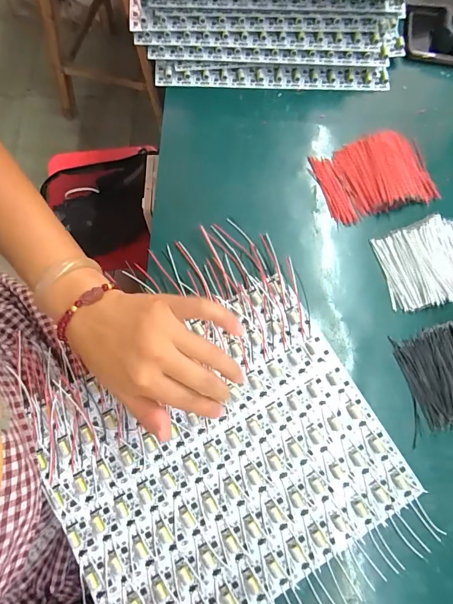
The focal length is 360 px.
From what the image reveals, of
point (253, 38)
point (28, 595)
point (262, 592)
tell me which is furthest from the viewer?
point (253, 38)

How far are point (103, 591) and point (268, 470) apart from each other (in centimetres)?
16.9

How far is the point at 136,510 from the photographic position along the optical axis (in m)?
0.304

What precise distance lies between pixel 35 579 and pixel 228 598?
23.9 centimetres

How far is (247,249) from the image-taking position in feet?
1.283

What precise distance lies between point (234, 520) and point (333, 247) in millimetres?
288

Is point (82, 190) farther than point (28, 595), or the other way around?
point (82, 190)

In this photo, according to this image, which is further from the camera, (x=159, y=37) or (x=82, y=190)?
(x=82, y=190)

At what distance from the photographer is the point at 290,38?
445mm

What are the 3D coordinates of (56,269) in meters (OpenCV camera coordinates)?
(-0.137, -0.025, 0.286)

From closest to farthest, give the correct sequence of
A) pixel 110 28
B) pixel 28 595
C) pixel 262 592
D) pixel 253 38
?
pixel 262 592
pixel 28 595
pixel 253 38
pixel 110 28

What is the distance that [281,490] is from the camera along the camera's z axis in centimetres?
32.0

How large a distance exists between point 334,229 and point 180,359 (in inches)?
9.74

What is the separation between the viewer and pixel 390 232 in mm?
404

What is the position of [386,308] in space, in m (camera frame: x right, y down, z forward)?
(0.165, 0.008, 0.386)

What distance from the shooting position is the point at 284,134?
1.444ft

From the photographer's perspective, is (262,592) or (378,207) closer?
(262,592)

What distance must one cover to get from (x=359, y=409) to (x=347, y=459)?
47mm

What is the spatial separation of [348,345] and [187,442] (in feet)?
0.607

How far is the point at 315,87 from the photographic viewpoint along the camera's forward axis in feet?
1.544

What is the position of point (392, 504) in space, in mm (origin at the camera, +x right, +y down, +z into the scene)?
(148, 182, 324)

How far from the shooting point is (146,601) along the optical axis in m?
0.283

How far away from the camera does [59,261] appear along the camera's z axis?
287mm
